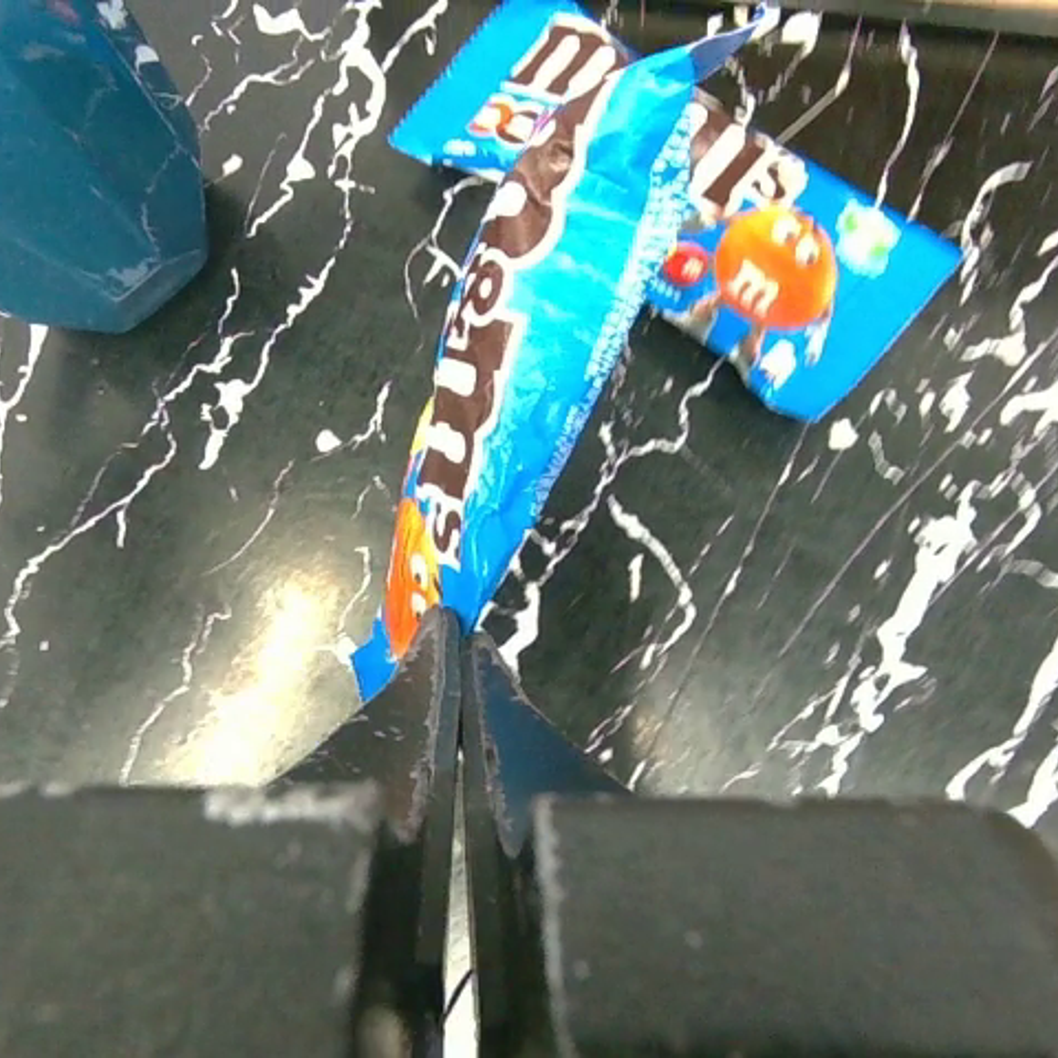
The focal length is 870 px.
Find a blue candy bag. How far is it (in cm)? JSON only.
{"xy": [585, 214], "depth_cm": 13.0}
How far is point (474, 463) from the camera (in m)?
0.137
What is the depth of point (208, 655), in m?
0.233
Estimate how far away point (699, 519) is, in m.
0.224
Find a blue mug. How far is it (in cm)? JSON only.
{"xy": [23, 177], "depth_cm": 16.4}
